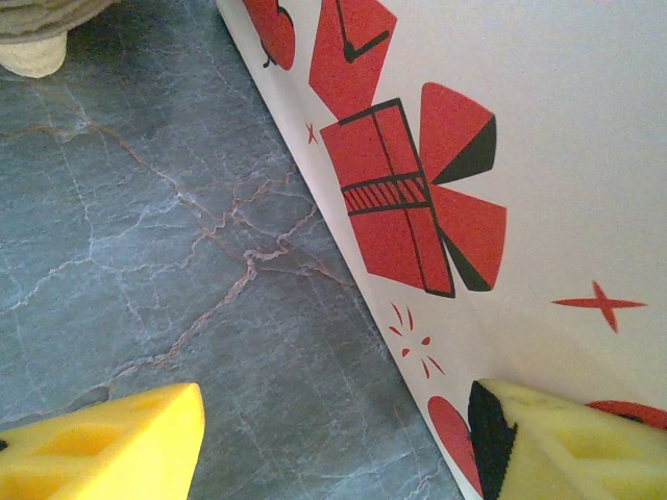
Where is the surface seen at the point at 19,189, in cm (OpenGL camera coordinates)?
(-8.8, 1.8, -11.6)

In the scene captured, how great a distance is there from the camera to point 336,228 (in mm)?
137

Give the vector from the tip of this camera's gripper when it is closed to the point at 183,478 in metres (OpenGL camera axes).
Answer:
(-0.032, -0.013, 0.008)

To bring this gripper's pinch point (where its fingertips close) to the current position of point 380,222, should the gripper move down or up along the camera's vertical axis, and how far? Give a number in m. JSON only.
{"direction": "up", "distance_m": 0.042}

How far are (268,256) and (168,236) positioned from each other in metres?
0.03

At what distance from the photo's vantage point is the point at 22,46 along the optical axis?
0.356 ft

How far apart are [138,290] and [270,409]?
2.08 inches

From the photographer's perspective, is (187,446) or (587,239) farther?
(187,446)

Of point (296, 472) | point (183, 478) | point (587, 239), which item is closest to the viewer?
point (587, 239)

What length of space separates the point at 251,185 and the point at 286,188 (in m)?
0.01

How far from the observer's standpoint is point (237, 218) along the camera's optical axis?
134 millimetres

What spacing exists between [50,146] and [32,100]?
0.02 m

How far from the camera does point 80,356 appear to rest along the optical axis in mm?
110

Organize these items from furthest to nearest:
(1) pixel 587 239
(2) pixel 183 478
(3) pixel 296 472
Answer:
1. (3) pixel 296 472
2. (2) pixel 183 478
3. (1) pixel 587 239

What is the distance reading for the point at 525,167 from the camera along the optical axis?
0.219 ft

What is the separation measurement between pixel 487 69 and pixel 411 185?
3.2 cm

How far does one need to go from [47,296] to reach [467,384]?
4.53 inches

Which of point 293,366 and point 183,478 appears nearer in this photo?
point 183,478

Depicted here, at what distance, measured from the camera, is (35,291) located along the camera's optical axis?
0.11 meters

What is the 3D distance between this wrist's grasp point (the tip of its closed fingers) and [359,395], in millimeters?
42

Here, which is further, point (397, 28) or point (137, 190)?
point (137, 190)

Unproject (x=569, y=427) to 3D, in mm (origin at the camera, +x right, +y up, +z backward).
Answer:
(41, -30, -69)

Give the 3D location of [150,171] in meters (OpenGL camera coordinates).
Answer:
(-0.056, 0.025, -0.129)

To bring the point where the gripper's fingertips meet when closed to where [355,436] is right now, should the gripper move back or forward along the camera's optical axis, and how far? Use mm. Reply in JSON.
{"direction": "forward", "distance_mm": 36}

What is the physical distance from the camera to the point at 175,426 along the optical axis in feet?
0.27

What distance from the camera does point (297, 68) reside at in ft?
0.38

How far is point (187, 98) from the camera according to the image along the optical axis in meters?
0.14
